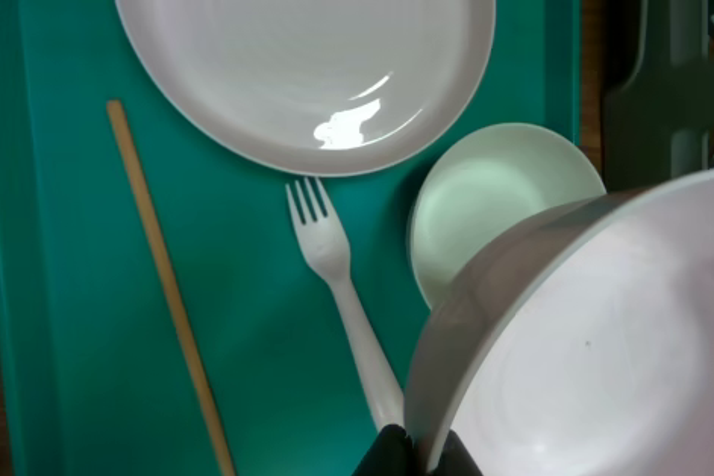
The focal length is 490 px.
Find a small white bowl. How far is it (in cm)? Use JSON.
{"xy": [514, 172], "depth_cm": 29.6}
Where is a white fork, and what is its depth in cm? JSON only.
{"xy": [319, 229], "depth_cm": 26.6}
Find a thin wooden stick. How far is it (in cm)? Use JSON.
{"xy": [117, 112], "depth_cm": 23.5}
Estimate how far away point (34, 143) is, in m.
0.23
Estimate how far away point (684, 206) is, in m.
0.11
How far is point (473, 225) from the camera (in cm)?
29.7
